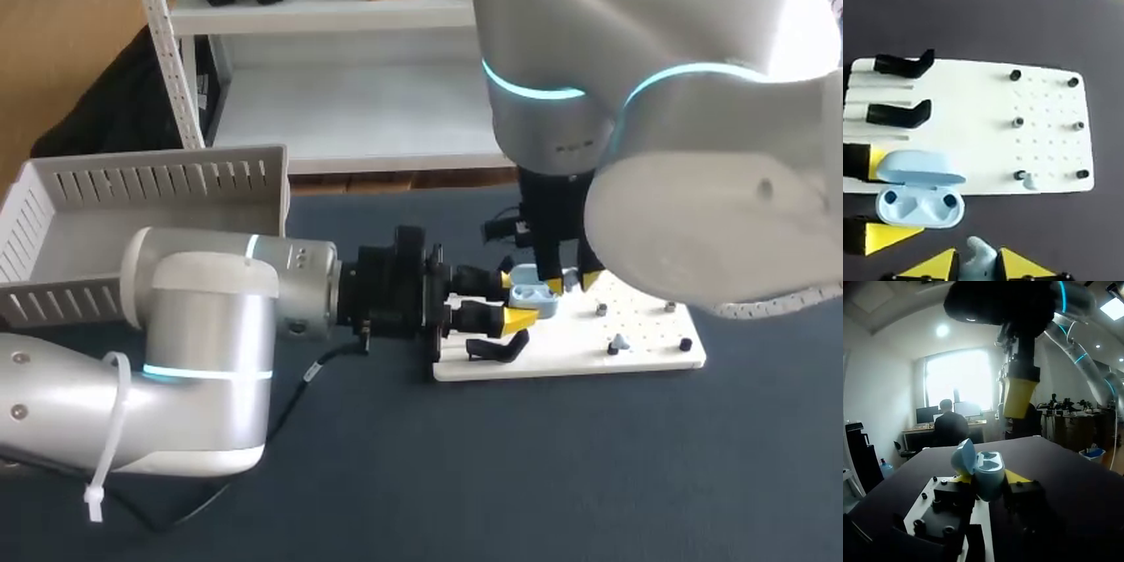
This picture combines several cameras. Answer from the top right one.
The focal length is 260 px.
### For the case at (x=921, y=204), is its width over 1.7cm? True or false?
True

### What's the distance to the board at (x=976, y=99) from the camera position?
29.6cm

